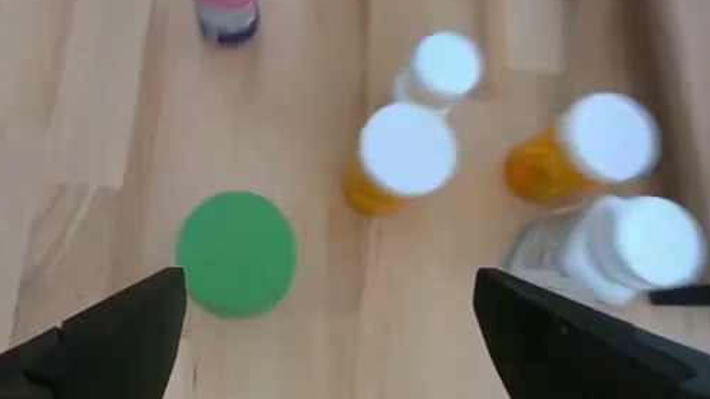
Operator: Looking from the camera, on which side of the green cap near column 235, row 238 would you fail to find the small white bottle near column 441, row 75, right or left?
Robot: Left
Operator: After turning the image a quarter turn counterclockwise, would the small white bottle near column 441, row 75 sit above or below the green cap near column 235, row 238?
Robot: Above
